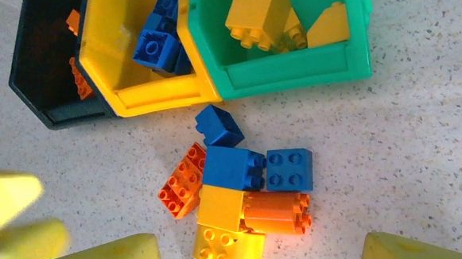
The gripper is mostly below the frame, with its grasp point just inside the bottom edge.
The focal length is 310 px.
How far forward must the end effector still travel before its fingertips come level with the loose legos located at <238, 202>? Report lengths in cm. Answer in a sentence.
In the gripper's forward direction, the gap from the tips to the loose legos located at <238, 202> measures 12.0 cm.
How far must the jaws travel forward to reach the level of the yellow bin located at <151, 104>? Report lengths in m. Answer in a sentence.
Along the tool axis, the yellow bin located at <151, 104> sits beyond the tool tip by 0.203 m.
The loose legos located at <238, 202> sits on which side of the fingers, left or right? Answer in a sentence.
With the gripper as reference, the loose legos located at <238, 202> sits to the left.
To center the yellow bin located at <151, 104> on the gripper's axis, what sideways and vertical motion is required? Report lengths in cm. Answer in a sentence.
The alignment correction needed for the yellow bin located at <151, 104> in gripper coordinates is 9.9 cm to the left and 3.2 cm down.
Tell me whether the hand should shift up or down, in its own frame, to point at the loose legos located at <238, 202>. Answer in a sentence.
For pointing at the loose legos located at <238, 202>, the required vertical shift in the gripper's own frame is down.
